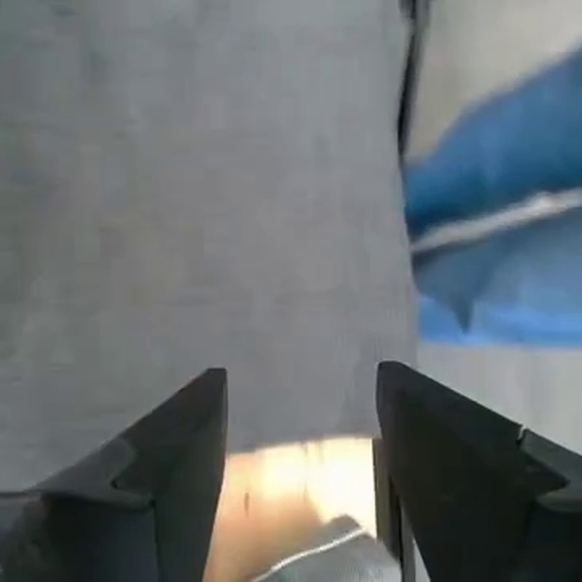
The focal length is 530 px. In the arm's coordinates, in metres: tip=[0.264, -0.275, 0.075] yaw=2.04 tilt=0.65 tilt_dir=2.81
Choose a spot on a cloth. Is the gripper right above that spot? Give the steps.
Cloth: at (128, 177)
Going straight down, the gripper lands at: (177, 369)
Error right in the picture ≈ -0.019 m
Error up in the picture ≈ 0.065 m
Picture right, in the arm's axes = (cos(yaw), sin(yaw)) = (cos(2.04), sin(2.04)) = (-0.452, 0.892)
Picture up, in the arm's axes = (-sin(yaw), cos(yaw)) = (-0.892, -0.452)
Move = error right · picture right + error up · picture up = -0.019 · (-0.452, 0.892) + 0.065 · (-0.892, -0.452) = (-0.049, -0.046) m
New position = tip + move = (0.264, -0.275) + (-0.049, -0.046) = (0.215, -0.321) m
Distance to move = √((-0.049)² + (-0.046)²) = 0.067 m
Lined up (within 0.02 m)? 0.067 ≥ 0.02, so no
